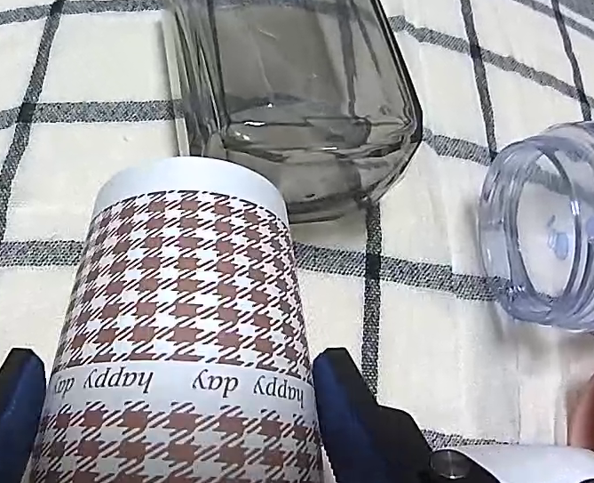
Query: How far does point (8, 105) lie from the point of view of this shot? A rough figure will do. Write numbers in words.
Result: Seventeen centimetres.
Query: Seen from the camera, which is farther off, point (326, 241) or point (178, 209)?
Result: Point (326, 241).
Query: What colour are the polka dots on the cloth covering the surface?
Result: No polka dots; it has dark grey checked lines
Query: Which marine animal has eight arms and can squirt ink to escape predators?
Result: The octopus has eight arms and can squirt ink.
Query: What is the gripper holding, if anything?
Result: A brown-and-white patterned cup
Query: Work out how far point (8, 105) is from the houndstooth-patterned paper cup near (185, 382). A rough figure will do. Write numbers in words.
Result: Thirteen centimetres.
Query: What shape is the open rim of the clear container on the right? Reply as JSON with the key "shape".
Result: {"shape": "round"}
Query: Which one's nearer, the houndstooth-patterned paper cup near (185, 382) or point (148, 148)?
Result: The houndstooth-patterned paper cup near (185, 382).
